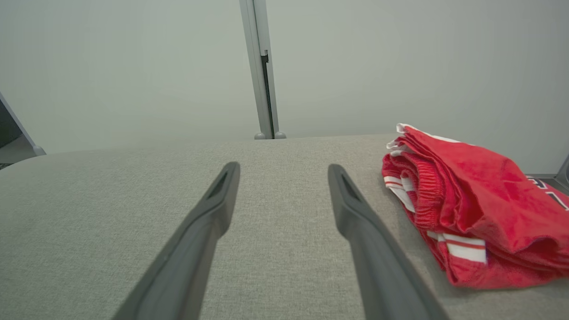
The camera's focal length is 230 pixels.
What's the distance to point (248, 82) from the camera position?
67.3cm
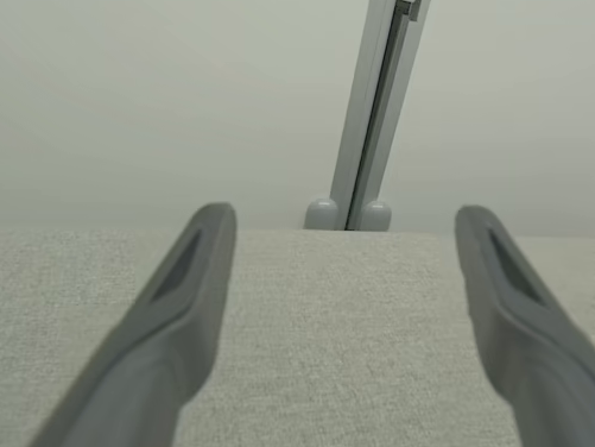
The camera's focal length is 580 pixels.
What's the distance to point (92, 71) from the camera position?
58.9cm
